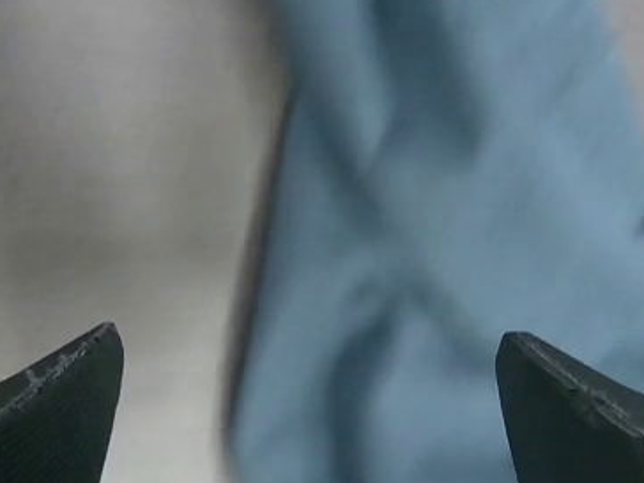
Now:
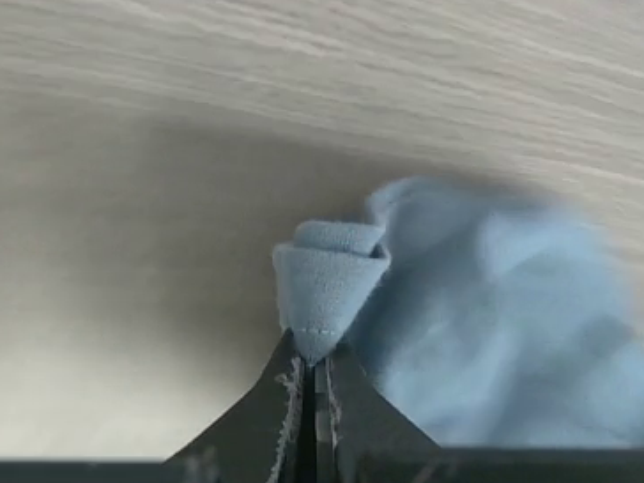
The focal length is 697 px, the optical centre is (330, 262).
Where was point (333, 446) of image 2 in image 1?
on the gripper
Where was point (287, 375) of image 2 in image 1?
on the gripper
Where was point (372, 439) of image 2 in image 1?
on the gripper
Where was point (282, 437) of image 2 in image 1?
on the gripper
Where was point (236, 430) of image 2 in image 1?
on the gripper
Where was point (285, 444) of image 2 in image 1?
on the gripper
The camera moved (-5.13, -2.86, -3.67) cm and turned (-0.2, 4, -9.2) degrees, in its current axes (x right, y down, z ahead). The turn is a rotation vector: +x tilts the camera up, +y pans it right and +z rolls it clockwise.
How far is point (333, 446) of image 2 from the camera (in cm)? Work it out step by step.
Same point in image 1: it moves with the camera, so can't triangulate
Depth ≈ 8.8 cm
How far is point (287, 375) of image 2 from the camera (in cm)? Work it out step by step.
Same point in image 1: it moves with the camera, so can't triangulate
Depth ≈ 11.7 cm
